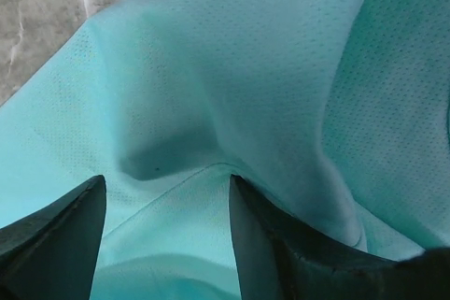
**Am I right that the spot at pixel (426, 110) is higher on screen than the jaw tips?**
Yes.

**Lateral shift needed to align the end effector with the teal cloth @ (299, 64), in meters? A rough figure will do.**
Right 0.04 meters.

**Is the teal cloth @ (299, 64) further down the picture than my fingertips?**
No.

